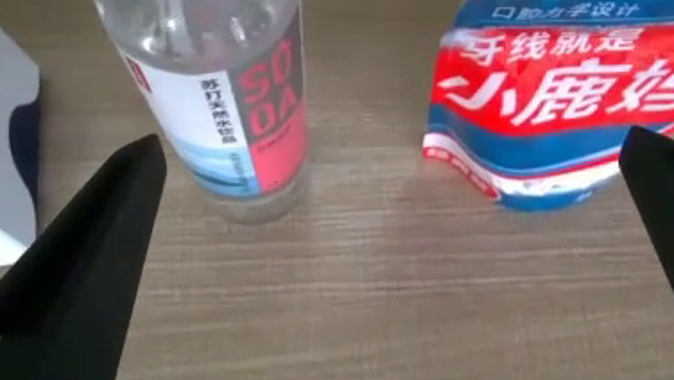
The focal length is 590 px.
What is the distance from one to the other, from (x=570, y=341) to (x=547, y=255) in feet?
0.144

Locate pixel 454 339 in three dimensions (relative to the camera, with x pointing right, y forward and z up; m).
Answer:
(0.058, 0.285, -0.073)

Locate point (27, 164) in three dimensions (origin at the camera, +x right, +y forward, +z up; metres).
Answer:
(-0.151, 0.286, 0.013)

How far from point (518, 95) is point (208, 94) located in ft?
0.368

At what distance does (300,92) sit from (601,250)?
19.2 centimetres

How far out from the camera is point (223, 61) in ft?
0.506

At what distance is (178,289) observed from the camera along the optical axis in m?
0.288

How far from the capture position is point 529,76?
203 mm

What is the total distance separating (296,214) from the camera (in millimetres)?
304

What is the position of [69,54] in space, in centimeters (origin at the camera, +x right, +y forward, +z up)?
(-15.1, 33.0, 7.7)

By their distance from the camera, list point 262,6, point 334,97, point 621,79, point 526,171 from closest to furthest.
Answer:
point 262,6, point 621,79, point 526,171, point 334,97

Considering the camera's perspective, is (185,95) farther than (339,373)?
No

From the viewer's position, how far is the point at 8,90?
0.276 m

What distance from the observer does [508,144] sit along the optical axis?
242mm

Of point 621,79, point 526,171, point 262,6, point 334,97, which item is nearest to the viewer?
point 262,6

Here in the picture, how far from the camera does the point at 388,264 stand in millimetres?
296

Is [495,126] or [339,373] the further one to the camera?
[339,373]

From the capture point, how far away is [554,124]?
0.757 feet

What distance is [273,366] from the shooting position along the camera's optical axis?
27.8 cm

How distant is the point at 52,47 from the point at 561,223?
0.299m

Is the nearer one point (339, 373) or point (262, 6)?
point (262, 6)

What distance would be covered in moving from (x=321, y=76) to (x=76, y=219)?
0.829 ft
